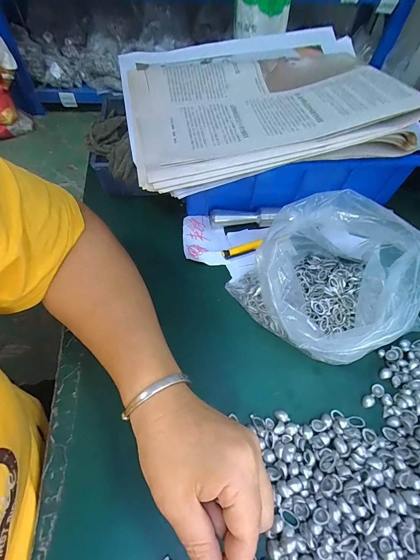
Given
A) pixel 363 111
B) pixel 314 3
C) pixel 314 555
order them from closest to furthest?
pixel 314 555 → pixel 363 111 → pixel 314 3

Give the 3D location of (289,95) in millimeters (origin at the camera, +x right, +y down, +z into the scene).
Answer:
(88, -204, 330)

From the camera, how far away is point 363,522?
0.22 metres

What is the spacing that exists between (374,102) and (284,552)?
0.39 m

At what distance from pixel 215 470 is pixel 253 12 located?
1.45 meters

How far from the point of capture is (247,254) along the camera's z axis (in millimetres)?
350

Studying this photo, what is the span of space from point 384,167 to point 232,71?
0.21 meters

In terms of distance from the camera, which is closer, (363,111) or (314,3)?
(363,111)

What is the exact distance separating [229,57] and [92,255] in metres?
0.32

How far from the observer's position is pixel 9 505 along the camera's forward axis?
0.19 meters

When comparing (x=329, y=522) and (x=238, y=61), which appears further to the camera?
(x=238, y=61)

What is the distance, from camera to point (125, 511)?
0.22m

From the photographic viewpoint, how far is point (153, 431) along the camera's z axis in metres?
0.18

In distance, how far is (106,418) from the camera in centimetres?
25.6

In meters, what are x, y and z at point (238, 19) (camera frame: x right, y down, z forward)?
(0.104, -0.962, 1.109)

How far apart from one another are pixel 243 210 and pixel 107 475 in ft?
1.02

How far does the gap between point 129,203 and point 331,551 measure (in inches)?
16.31

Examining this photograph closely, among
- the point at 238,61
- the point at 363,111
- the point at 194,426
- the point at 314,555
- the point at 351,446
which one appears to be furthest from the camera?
the point at 238,61

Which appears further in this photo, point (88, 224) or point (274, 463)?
point (88, 224)

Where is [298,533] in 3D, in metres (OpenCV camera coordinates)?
(0.068, 0.193, 0.219)

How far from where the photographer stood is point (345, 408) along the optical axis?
269 millimetres

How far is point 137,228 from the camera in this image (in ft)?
1.25

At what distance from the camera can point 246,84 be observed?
34.2cm
